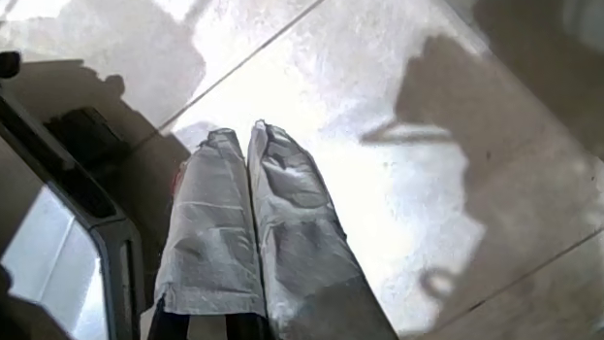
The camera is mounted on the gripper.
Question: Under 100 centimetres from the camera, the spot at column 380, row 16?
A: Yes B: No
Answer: A

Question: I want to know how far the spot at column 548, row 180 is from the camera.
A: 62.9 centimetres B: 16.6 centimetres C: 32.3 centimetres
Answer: A

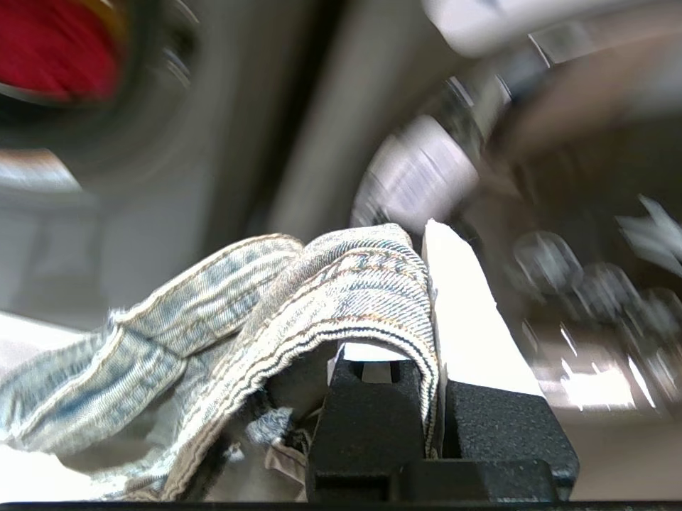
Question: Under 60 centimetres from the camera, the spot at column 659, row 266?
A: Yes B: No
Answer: A

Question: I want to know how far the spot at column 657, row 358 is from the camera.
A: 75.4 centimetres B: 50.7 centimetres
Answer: B

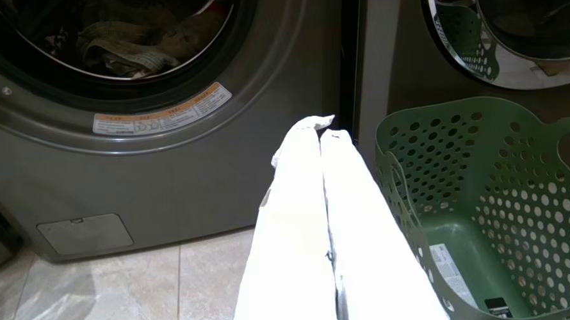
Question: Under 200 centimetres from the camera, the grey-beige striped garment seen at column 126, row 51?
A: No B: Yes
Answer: B

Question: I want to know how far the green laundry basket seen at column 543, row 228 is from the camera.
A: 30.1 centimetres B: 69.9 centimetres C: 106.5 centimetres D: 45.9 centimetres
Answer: B

